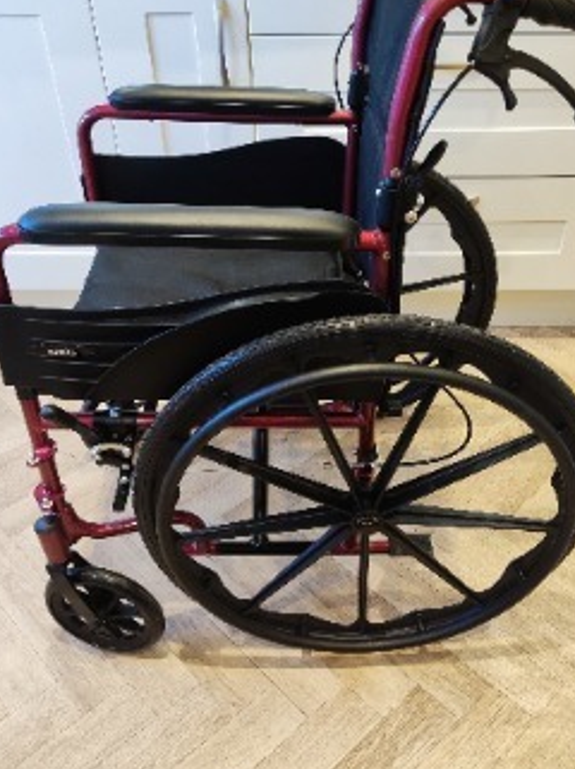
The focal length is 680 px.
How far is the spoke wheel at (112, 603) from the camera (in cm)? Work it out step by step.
Edges: (45, 587), (164, 632)
Physical span ≈ 19.5 cm
Apparent span = √((164 - 45)² + (632 - 587)²) = 127 px
Distance = focal length · physical span / apparent span = 680 · 19.5 / 127 = 104.4 cm
